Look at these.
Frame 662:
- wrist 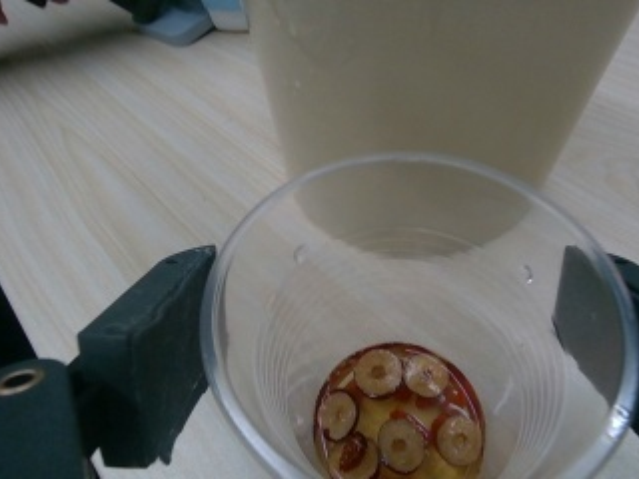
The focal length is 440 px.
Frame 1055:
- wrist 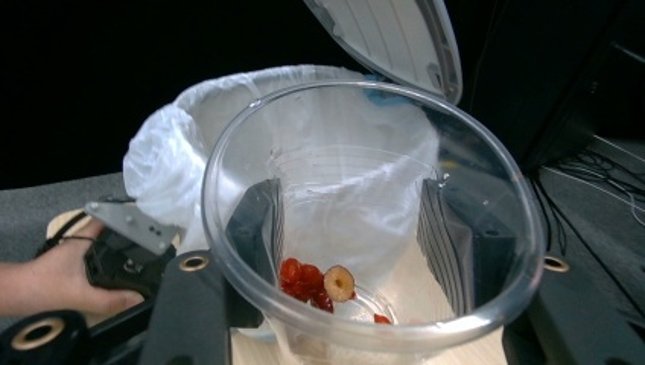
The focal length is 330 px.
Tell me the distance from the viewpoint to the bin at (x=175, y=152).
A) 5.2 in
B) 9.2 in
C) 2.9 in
B
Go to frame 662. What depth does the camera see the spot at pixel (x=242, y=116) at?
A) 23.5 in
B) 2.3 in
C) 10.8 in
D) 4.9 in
C
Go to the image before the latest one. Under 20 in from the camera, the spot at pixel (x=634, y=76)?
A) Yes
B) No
A
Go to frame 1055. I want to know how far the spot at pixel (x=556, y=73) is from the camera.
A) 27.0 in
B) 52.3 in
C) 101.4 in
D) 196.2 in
B
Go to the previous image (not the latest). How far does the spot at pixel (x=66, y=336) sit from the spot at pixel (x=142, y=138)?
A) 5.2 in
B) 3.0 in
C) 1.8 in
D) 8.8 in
A
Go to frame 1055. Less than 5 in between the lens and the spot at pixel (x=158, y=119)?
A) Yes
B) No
B
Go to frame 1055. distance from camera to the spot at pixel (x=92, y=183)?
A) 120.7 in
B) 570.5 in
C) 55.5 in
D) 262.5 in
C
